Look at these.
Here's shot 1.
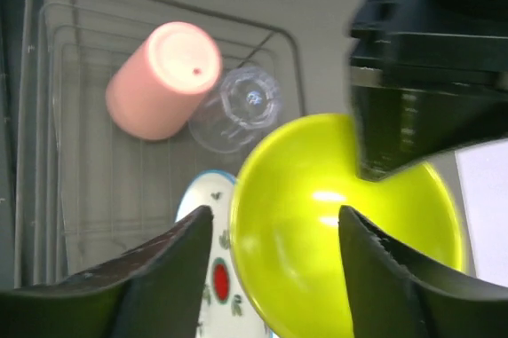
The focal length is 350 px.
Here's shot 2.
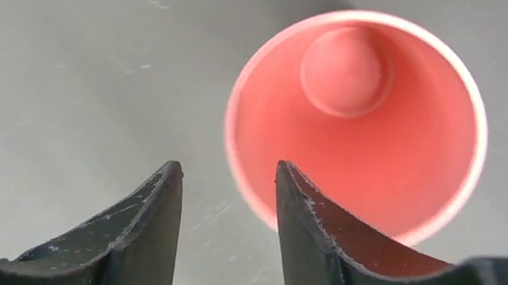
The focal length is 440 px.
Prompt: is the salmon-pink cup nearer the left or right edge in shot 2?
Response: Right

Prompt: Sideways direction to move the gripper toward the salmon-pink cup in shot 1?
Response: Left

